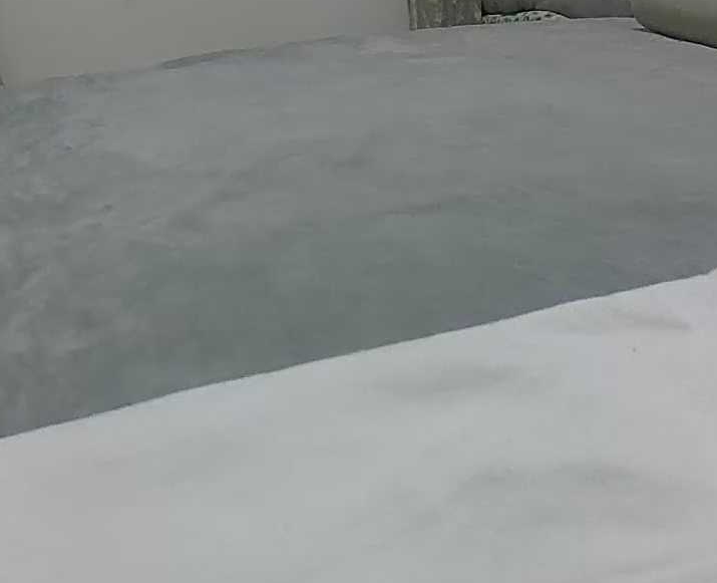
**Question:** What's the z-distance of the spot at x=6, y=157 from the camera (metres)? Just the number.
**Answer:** 0.764

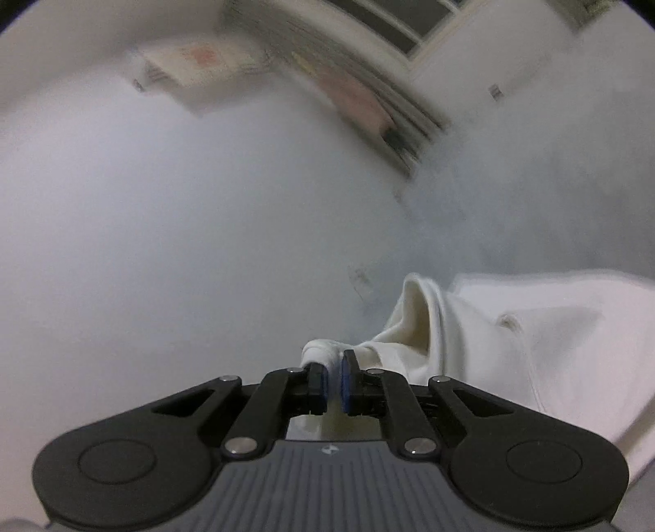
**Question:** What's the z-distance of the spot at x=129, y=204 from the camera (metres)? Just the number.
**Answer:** 1.079

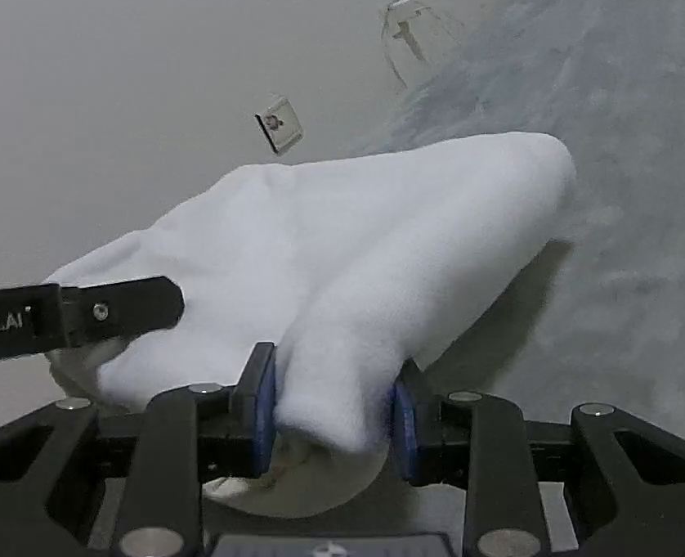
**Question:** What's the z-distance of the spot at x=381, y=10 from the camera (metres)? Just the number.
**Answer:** 1.437

